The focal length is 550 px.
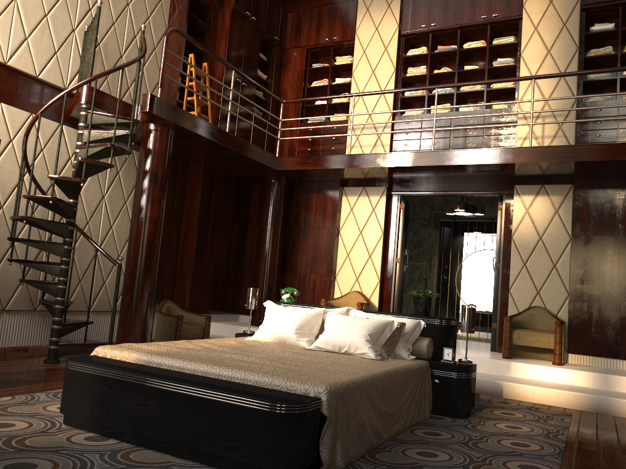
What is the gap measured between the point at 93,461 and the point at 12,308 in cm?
310

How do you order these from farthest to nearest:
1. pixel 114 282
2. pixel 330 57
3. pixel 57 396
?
pixel 330 57, pixel 114 282, pixel 57 396

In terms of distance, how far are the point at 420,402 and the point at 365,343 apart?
1.69ft

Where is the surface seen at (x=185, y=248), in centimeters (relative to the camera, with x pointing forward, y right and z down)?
(664, -155, 16)

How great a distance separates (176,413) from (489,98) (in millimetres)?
5670

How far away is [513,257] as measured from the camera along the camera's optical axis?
5991 millimetres

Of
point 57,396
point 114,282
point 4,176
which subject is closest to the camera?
point 57,396

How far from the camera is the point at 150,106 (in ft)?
15.6

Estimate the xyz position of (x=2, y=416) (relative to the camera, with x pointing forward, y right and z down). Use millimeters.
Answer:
(2786, -1585, 931)

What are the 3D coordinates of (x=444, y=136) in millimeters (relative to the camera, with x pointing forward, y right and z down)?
(6587, 1589, -1188)

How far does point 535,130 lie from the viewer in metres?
6.05

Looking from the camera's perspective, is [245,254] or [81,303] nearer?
[81,303]

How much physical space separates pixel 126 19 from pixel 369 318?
4205 mm

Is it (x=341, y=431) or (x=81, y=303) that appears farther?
(x=81, y=303)

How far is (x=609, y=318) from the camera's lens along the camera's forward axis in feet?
17.8

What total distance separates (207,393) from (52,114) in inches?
156

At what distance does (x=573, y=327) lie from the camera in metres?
5.55

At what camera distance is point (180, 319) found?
18.0ft

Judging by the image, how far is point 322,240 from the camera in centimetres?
698

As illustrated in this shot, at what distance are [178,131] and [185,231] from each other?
67.0 inches

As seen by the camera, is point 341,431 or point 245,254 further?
point 245,254

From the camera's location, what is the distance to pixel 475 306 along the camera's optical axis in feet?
26.1

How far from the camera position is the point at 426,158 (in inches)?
229
